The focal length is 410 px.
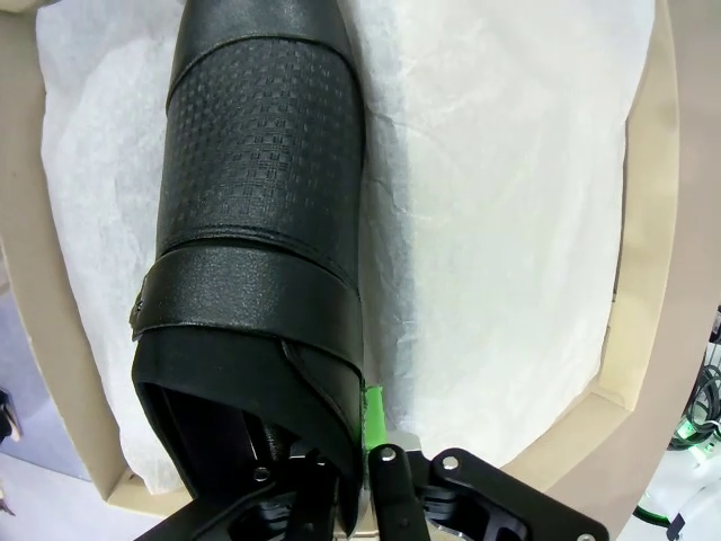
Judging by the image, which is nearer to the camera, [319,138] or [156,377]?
[156,377]

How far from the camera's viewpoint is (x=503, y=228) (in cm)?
18.5

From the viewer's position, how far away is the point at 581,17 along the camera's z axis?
0.167 meters

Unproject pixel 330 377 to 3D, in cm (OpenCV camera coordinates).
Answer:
(-0.7, 2.4, 9.7)

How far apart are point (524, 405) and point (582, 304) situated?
3.27 inches

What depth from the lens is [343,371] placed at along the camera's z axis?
0.102 meters

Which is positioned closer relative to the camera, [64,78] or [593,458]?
[64,78]

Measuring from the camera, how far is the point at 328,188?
10.9 centimetres

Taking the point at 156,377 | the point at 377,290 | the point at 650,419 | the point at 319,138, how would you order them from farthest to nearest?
the point at 650,419, the point at 377,290, the point at 319,138, the point at 156,377

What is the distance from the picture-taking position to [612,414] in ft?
0.955

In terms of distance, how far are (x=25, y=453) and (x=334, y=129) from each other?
8.920 feet

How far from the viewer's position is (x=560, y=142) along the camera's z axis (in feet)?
0.665

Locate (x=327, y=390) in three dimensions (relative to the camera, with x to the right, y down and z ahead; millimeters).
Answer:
(-8, 27, 95)

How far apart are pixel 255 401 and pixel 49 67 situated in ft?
0.777

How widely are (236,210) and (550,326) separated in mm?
207

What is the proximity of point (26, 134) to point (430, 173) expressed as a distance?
0.229 m

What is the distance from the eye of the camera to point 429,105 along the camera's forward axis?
5.69 inches

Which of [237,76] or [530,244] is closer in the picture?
[237,76]

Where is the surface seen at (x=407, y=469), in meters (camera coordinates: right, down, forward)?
(0.012, 0.048, 0.096)

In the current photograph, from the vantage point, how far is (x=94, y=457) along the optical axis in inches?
8.91

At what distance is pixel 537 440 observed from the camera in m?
0.273

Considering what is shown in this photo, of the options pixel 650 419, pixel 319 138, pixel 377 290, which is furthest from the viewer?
pixel 650 419

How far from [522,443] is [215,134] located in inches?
10.41
